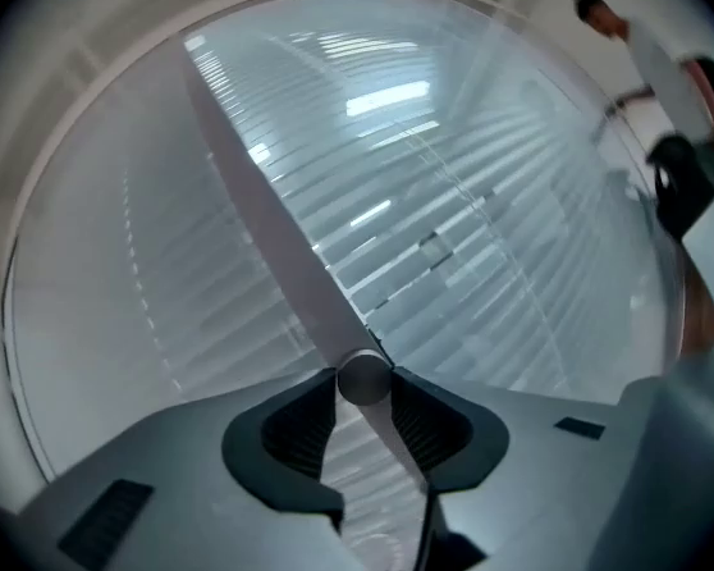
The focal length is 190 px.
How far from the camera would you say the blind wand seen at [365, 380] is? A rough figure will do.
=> Looks like 10 cm.
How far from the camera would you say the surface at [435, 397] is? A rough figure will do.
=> Looks like 7 cm.
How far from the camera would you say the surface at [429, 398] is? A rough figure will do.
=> Looks like 7 cm.
